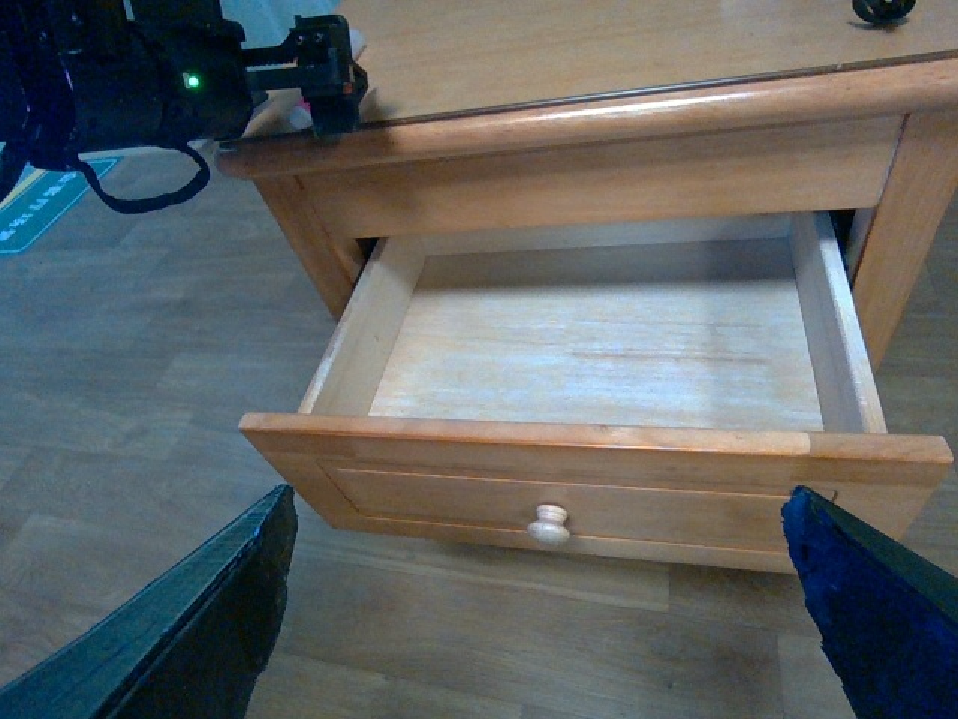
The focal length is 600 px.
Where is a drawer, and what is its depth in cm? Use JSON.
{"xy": [647, 378], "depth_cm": 43.6}
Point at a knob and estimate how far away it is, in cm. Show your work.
Location: (547, 531)
Endpoints: (543, 542), (561, 507)
Size in pixels = sqrt((561 - 543)**2 + (542 - 507)**2) = 39 px
Real size ~ 2.2 cm
Distance from the camera = focal length * real size / size in pixels = 600 * 2.2 / 39 = 33.8 cm
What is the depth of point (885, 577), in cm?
7.8
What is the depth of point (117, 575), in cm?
81.1
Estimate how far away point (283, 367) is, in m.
0.994
